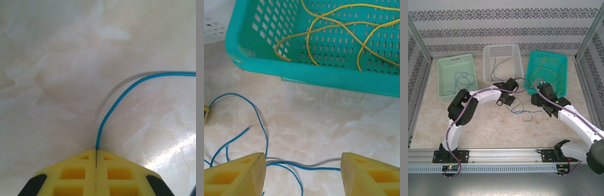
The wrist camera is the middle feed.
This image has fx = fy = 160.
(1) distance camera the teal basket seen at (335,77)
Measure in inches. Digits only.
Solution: 4.9
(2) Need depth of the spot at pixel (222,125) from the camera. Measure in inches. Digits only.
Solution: 9.6
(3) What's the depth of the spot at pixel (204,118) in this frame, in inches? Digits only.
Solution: 8.7
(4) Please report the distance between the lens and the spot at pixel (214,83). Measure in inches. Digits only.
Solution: 10.3
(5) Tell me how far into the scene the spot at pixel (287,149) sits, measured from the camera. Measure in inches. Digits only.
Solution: 8.7
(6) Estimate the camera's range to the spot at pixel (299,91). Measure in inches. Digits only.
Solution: 9.3
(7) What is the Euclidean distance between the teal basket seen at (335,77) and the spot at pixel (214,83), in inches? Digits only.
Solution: 8.6
